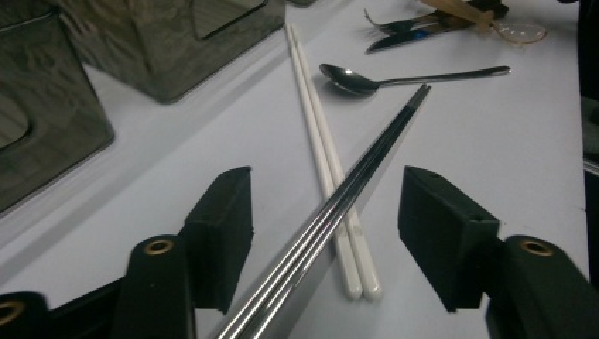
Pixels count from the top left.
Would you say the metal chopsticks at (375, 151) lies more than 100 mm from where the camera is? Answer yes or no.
yes

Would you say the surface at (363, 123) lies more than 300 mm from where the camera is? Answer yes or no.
no

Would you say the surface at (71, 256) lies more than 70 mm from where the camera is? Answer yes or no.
yes

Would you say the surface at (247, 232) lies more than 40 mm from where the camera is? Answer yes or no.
yes

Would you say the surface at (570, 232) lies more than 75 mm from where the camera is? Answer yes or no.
yes

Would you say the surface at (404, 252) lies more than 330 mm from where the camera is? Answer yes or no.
no

